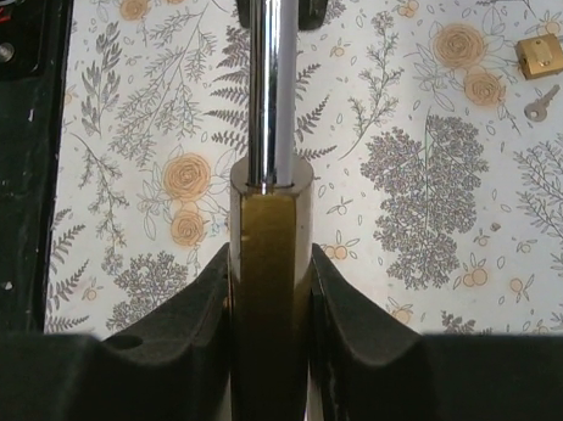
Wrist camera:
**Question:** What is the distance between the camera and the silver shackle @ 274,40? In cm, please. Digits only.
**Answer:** 8.0

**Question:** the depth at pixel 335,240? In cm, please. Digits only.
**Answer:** 35.1

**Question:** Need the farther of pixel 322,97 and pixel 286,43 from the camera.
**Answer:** pixel 322,97

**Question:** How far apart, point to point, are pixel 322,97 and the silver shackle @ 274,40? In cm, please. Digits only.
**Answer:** 30.6

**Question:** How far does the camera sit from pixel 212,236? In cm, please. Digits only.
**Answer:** 36.5

